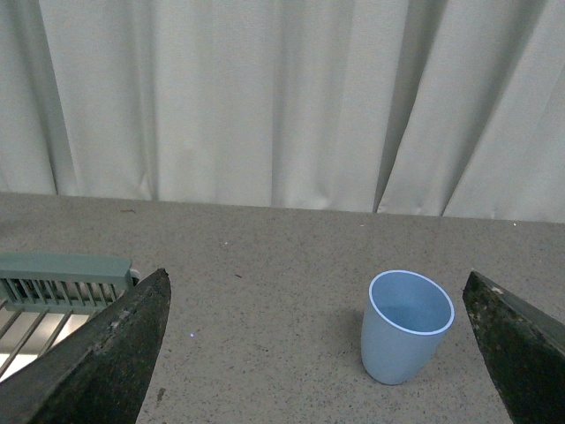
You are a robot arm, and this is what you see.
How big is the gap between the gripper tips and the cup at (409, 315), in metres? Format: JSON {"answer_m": 0.317}
